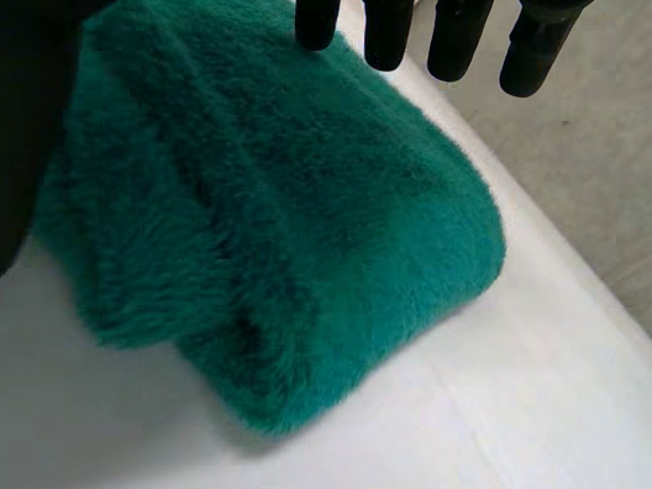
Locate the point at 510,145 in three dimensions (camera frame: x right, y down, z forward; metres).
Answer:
(0.277, -0.150, 0.748)

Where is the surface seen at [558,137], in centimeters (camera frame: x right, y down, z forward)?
(32.8, -15.1, 70.4)

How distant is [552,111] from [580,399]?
0.551 meters

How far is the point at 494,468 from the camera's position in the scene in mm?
172

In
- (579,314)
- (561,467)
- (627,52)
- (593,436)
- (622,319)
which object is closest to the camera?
(561,467)

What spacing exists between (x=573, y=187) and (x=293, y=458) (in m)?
0.673

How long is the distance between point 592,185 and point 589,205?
0.088ft

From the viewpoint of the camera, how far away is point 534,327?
30.1 cm

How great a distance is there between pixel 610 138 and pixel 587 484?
0.575 meters

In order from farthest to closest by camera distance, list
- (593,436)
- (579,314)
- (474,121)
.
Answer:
(474,121), (579,314), (593,436)

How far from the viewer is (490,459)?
173mm

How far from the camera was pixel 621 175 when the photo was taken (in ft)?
2.123

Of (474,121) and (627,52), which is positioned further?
(474,121)

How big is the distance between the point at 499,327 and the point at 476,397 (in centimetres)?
7.4

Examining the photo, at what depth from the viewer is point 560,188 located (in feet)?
2.278

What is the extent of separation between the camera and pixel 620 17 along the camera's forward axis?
67.1 cm

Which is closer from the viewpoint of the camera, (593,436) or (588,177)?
(593,436)

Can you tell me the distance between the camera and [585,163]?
67.6cm

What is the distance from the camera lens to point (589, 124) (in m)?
0.680

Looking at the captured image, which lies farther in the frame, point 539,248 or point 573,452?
point 539,248

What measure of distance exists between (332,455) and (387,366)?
4.7 cm

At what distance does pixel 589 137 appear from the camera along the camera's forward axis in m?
0.678

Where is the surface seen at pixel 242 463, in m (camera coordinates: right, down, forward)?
(-0.019, 0.051, 0.112)
